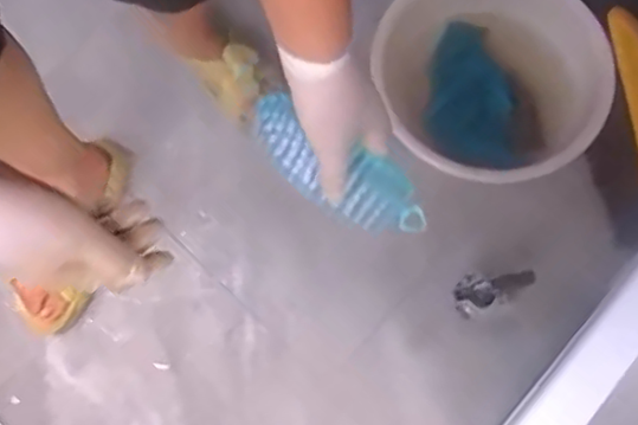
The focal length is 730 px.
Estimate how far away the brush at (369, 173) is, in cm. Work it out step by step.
Edges: (254, 119), (425, 226)
Real size parallel to the image plane ≈ 16.4 cm
Apparent size = sqrt((425 - 254)^2 + (226 - 119)^2) = 202 px
Depth = focal length * real size / apparent size = 730 * 16.4 / 202 = 59.3 cm
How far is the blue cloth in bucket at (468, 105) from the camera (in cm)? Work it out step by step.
Edges: (475, 25), (475, 168)
Real size parallel to the image plane ≈ 19.4 cm
Apparent size = 168 - 25 = 143 px
Depth = focal length * real size / apparent size = 730 * 19.4 / 143 = 99.0 cm
